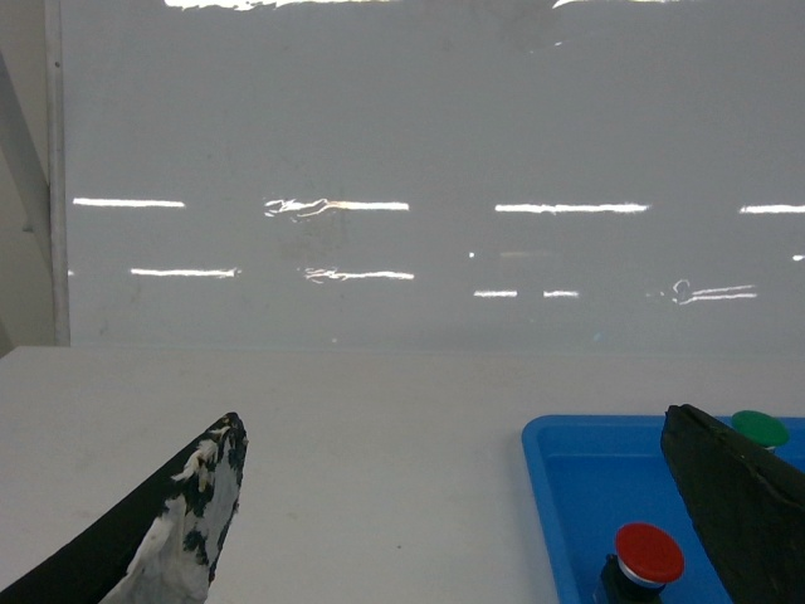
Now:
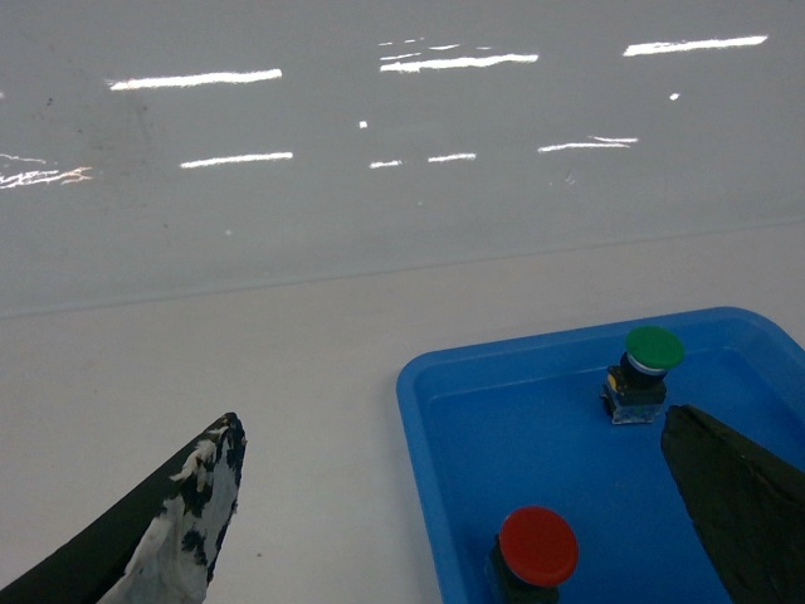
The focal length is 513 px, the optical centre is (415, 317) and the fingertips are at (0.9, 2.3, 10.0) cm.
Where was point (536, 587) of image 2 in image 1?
[646, 588]
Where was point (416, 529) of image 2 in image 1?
[533, 551]
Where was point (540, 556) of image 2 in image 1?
[650, 559]
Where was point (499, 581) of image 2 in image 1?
[610, 592]
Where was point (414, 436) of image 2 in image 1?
[537, 475]
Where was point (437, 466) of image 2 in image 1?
[554, 503]
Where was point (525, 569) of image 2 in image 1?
[637, 566]
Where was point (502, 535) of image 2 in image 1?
[615, 543]
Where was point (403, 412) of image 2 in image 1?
[527, 456]
